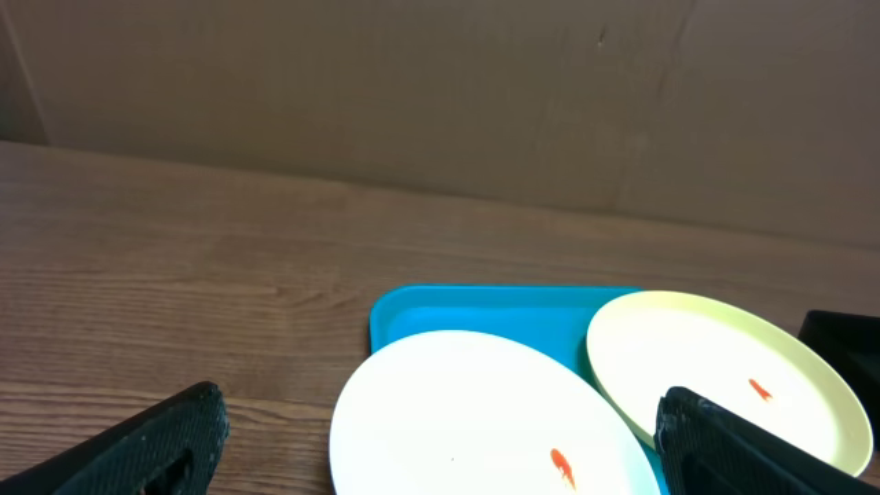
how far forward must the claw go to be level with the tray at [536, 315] Around 26.4 cm
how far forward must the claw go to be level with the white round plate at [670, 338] Around 23.4 cm
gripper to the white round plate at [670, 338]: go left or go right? Right
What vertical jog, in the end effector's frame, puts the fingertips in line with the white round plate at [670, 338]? Down by 16.2 cm
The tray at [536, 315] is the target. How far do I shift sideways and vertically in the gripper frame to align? Right by 8.7 cm, down by 15.9 cm
